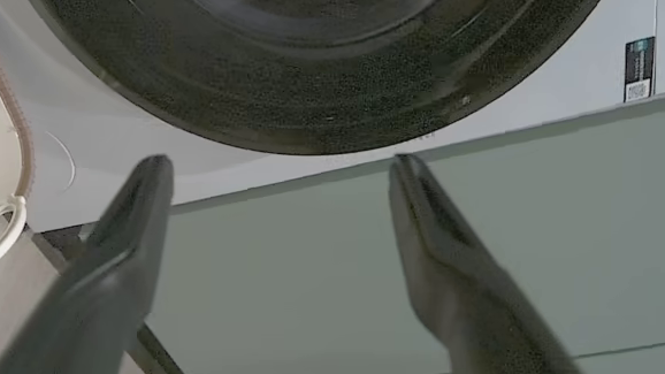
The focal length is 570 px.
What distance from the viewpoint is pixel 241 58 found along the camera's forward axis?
1.544ft

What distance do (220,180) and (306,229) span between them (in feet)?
0.374

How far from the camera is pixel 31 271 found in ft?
2.268

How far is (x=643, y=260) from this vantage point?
67.3 cm

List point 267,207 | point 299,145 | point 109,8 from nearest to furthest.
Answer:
point 109,8
point 299,145
point 267,207

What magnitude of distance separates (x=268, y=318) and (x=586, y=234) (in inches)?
15.54

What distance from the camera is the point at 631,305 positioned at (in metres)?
0.736

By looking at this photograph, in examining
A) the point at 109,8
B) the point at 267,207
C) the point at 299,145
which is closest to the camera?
the point at 109,8

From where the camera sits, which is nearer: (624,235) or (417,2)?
(417,2)

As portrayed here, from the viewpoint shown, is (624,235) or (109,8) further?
(624,235)

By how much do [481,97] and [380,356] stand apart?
0.475m

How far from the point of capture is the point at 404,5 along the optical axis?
1.541 ft

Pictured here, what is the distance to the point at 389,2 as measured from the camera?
471 millimetres

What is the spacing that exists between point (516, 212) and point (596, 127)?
0.405 ft

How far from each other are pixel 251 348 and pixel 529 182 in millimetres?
452

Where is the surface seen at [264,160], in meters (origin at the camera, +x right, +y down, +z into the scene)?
(-0.069, -0.026, 0.570)

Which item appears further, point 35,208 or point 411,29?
point 35,208

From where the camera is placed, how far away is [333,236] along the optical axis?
0.648m

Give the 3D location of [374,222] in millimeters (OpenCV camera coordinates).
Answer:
(44, 37, 627)

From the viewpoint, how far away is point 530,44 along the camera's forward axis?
443mm

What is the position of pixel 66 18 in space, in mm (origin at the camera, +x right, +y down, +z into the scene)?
(-213, -132, 420)

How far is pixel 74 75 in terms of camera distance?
50.1 cm

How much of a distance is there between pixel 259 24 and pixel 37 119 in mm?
252
